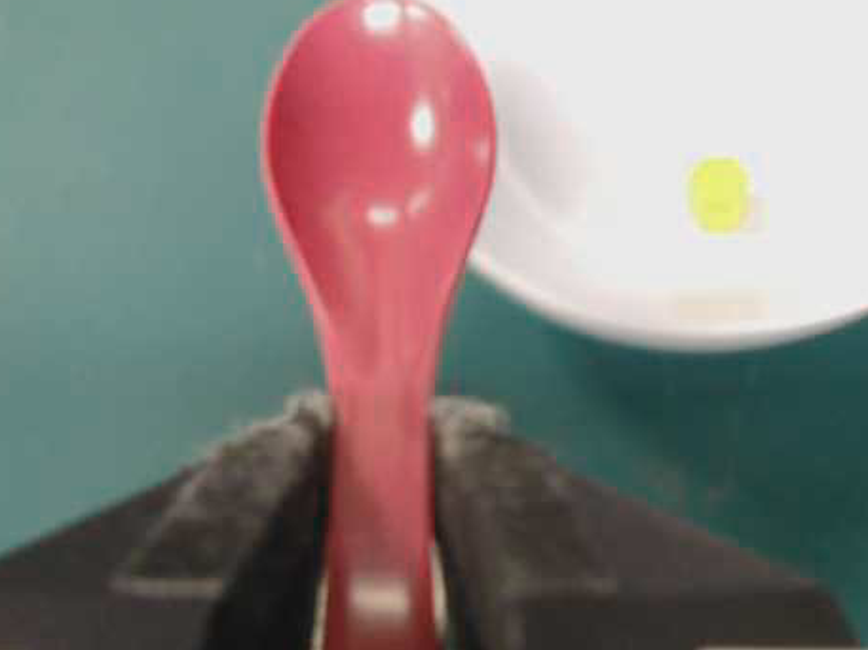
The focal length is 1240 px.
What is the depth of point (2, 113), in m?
0.386
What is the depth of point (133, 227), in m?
0.359
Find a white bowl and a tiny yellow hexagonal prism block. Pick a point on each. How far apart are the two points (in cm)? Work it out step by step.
White bowl: pixel (861, 23), depth ≈ 32.7 cm
Tiny yellow hexagonal prism block: pixel (718, 194), depth ≈ 31.1 cm
Difference in the image plane ≈ 6.4 cm
Depth difference = 32.7 − 31.1 = 1.6 cm
Distance = √(difference in the image plane² + depth difference²) = √(6.4² + 1.6²) = 6.6 cm
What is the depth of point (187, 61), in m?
0.387
